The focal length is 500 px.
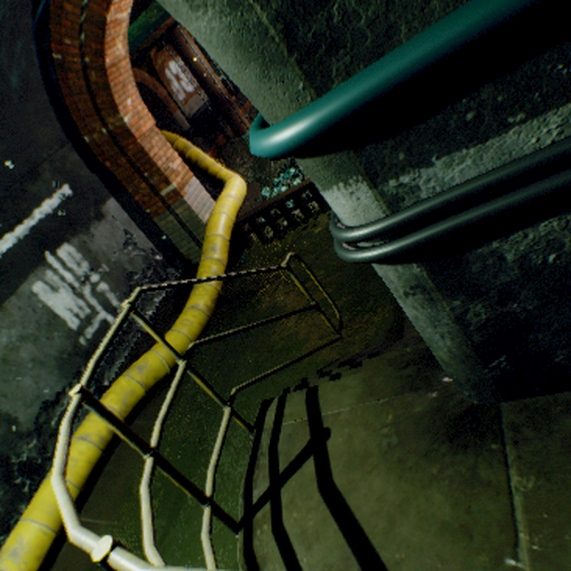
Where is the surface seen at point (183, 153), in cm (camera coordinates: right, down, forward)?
(-227, -286, 1096)

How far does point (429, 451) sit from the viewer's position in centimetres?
245

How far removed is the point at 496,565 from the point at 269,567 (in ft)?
3.61

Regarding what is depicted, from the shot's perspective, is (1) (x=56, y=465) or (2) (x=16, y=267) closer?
(1) (x=56, y=465)

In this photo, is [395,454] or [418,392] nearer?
[395,454]

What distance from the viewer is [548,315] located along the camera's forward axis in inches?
81.1

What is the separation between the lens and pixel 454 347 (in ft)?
7.50

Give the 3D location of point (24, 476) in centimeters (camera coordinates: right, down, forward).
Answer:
(-277, 202, 501)

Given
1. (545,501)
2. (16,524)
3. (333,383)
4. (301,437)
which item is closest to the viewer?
(545,501)

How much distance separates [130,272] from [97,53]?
3.00 metres

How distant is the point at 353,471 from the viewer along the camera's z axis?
261 cm

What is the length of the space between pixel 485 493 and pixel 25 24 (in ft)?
22.5

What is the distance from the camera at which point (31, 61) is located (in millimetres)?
6313

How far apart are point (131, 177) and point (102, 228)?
103cm

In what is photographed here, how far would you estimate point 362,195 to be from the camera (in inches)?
75.1

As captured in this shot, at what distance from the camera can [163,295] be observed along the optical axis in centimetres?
775

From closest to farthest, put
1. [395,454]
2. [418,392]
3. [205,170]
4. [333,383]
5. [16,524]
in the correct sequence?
[395,454]
[418,392]
[333,383]
[16,524]
[205,170]

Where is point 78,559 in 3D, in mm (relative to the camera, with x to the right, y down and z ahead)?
(-2006, 2653, 4588)

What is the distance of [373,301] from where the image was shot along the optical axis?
5.30 m

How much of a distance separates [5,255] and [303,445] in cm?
457

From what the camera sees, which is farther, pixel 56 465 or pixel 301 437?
pixel 301 437

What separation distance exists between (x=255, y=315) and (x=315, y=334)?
149 cm

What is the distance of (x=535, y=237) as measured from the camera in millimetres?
1860
